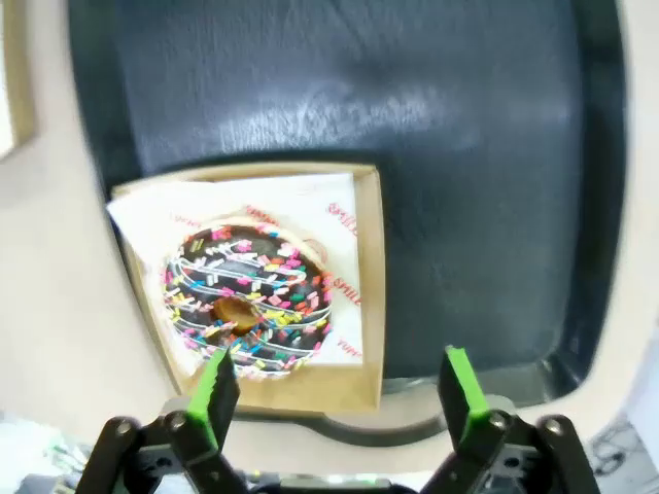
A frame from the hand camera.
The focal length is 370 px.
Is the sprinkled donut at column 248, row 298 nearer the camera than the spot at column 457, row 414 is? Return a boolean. False
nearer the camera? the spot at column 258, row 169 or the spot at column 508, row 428 The spot at column 508, row 428 is closer.
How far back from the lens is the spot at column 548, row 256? Depth: 19.9 cm.
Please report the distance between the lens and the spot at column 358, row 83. About 17.0 cm from the camera.
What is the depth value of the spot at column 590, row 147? That's 16.5 cm.
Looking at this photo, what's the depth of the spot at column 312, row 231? 17.7 cm or so.
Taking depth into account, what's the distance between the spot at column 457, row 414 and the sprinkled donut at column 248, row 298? It comes to 11.3 cm.
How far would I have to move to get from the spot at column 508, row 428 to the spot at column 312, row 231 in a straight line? About 12.3 cm, straight-line.
